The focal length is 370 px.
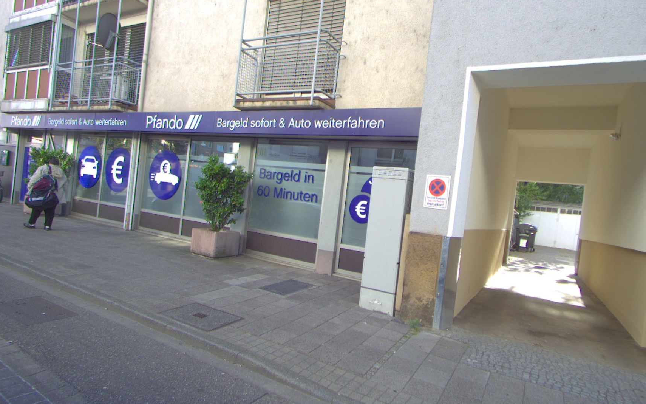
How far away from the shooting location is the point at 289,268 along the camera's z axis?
7.20m

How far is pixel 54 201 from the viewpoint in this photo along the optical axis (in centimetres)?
841

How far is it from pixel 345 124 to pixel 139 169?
623 cm

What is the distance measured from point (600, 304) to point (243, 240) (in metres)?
7.52

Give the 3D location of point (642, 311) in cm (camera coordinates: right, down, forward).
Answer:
(443, 147, 495)

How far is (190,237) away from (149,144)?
2.85 m

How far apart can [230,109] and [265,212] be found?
2343 mm

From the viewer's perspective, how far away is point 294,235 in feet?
24.6

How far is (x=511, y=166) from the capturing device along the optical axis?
1125cm

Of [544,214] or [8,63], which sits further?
[544,214]

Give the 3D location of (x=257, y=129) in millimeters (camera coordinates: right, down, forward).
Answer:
(-1263, -1338, 7331)

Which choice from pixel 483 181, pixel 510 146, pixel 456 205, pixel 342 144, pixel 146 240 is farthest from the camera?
pixel 510 146

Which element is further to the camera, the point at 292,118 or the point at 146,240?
the point at 146,240

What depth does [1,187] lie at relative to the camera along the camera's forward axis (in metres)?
13.2

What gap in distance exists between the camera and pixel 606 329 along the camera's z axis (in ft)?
17.7

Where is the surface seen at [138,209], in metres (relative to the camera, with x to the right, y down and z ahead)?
(-4.80, 0.20, 9.92)

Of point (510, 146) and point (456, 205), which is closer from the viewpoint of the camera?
point (456, 205)

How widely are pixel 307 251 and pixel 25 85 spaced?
10990 mm

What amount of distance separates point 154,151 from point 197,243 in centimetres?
396

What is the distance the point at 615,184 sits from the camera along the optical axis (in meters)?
7.46

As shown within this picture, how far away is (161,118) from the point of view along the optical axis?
28.8ft

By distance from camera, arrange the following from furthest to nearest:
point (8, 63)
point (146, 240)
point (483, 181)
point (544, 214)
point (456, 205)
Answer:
point (544, 214), point (8, 63), point (146, 240), point (483, 181), point (456, 205)

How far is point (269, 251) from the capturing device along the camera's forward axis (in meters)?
7.68
